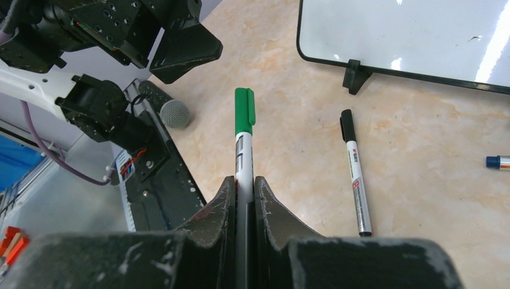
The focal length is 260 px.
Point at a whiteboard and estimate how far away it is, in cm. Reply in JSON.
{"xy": [439, 38], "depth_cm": 22.8}
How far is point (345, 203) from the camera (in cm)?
24.9
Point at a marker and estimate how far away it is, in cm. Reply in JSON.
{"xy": [346, 120], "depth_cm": 28.3}
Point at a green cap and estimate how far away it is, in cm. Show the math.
Position in the image: (245, 96)
Endpoints: (235, 111), (254, 111)
Apparent size = 254 - 235 = 19 px
True size ~ 1.2 cm
Distance from the camera = focal length * true size / apparent size = 260 * 1.2 / 19 = 16.4 cm
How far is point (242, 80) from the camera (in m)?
0.445
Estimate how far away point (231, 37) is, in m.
0.548
